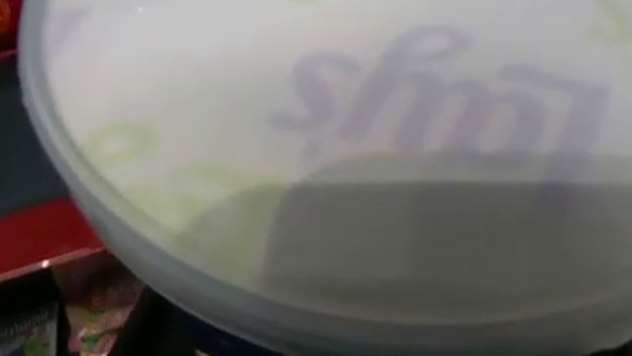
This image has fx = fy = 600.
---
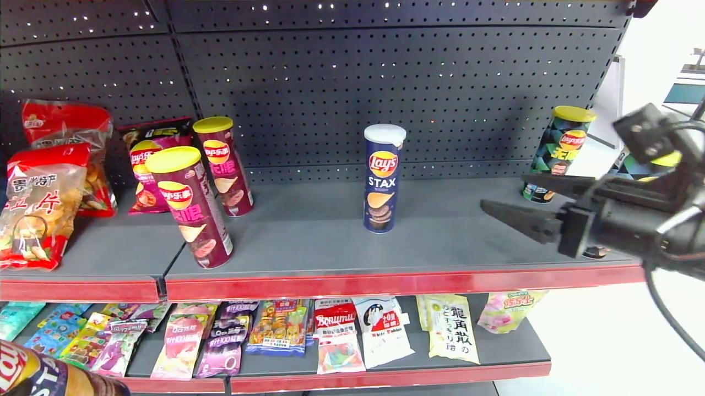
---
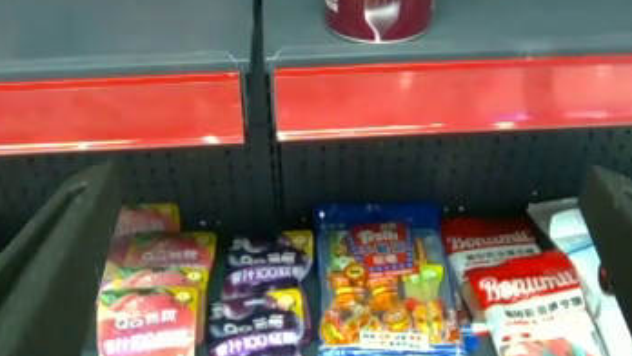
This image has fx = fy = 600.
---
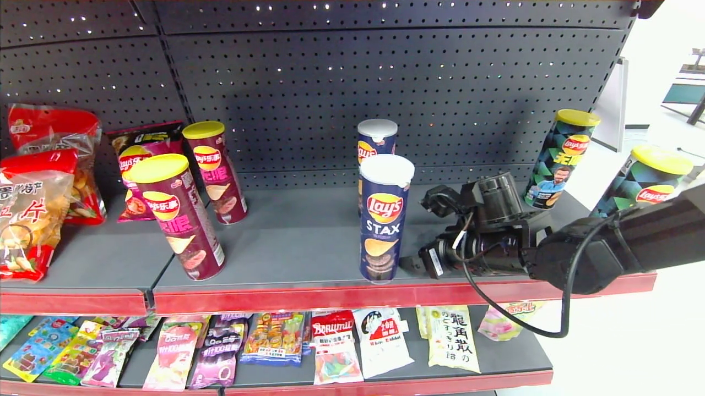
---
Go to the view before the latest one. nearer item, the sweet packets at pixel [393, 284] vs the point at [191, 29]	the point at [191, 29]
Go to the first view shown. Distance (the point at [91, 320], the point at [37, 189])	441 mm
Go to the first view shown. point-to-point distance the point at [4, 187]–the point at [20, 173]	14 mm
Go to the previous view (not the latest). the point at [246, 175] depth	746 mm
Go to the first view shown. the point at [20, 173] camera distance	382 mm
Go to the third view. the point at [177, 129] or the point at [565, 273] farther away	the point at [565, 273]
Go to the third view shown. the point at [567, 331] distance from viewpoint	635 mm
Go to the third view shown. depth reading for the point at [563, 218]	717 mm
